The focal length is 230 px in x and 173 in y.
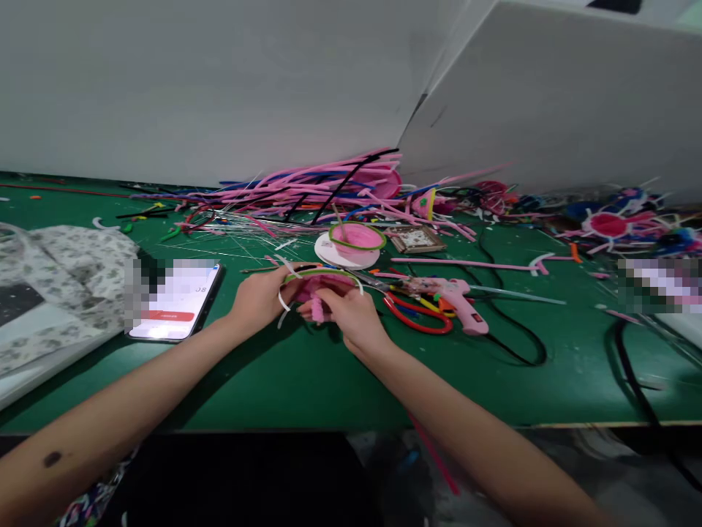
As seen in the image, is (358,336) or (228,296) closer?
(358,336)

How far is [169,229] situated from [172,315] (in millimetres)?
238

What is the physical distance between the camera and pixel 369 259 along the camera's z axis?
421 mm

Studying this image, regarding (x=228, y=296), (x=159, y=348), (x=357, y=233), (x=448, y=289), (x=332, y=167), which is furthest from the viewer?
(x=332, y=167)

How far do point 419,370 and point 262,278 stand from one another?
20.1 cm

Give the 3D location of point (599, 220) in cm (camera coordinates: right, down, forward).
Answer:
(59.4, -14.0, 70.6)

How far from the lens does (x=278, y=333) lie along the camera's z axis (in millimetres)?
282

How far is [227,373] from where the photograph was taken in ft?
0.746

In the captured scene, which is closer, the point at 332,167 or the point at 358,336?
the point at 358,336

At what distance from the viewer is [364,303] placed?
0.872 ft

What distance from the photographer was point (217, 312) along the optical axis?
0.925ft

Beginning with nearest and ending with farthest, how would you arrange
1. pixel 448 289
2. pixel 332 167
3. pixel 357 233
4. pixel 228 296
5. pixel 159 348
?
pixel 159 348
pixel 228 296
pixel 448 289
pixel 357 233
pixel 332 167

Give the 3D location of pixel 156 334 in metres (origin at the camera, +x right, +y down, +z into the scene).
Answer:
(-0.231, 0.113, 0.229)

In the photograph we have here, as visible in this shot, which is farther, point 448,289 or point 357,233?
point 357,233

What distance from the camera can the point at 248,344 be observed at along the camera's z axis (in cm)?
25.8

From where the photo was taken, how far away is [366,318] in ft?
0.834

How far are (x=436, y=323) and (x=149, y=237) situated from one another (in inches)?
20.01

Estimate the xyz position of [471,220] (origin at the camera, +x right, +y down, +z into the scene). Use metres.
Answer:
(0.295, -0.145, 0.662)

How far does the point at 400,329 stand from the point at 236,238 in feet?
1.122

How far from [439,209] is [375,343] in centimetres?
54.3

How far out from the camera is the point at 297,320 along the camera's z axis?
301 millimetres

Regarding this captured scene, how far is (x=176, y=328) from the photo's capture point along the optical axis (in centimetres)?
23.9

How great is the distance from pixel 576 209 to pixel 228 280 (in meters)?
0.935
